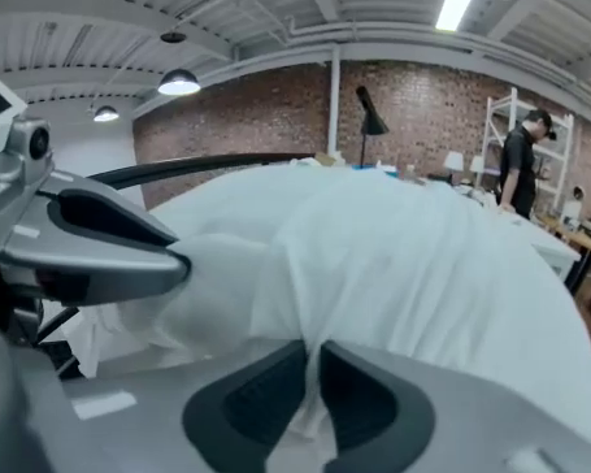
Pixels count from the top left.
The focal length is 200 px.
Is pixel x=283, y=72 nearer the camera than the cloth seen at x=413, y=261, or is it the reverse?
Closer: the cloth seen at x=413, y=261
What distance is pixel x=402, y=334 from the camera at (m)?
Approximately 0.09 meters.
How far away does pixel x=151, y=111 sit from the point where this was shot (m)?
It's roughly 4.02 meters from the lens.
